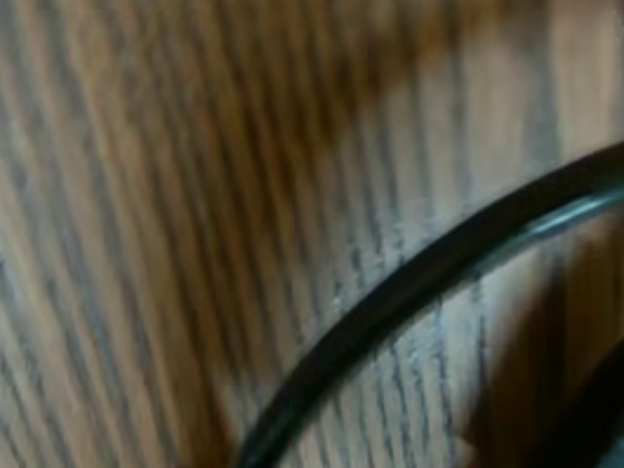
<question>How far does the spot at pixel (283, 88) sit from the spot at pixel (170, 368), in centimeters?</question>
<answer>3.4 cm</answer>
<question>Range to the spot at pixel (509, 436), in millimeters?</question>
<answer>100 mm</answer>
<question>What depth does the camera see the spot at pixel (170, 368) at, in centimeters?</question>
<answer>8.7 cm</answer>
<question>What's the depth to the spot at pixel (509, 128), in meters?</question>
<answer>0.083 m</answer>
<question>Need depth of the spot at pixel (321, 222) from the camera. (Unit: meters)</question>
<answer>0.083 m</answer>
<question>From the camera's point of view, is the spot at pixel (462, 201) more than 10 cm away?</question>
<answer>No</answer>
